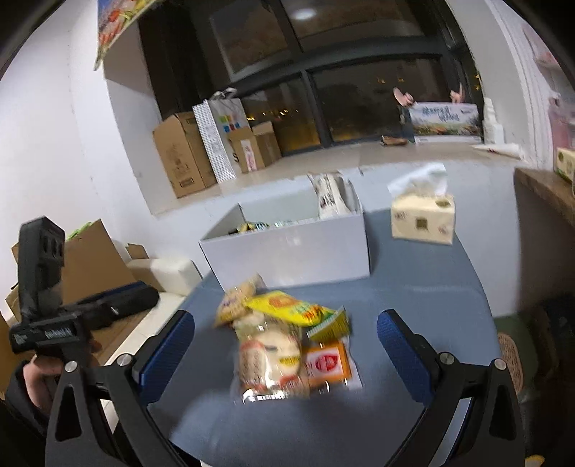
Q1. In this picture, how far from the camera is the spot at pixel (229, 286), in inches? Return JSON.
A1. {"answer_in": 16.8}

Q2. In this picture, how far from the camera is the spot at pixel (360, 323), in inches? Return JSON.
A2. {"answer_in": 11.0}

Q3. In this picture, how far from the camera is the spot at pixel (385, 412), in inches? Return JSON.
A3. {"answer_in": 6.4}

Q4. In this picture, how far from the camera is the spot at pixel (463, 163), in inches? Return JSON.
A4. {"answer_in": 15.0}

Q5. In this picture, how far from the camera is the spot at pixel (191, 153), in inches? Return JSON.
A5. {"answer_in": 33.9}

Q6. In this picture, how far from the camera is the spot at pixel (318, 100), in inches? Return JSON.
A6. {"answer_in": 34.8}

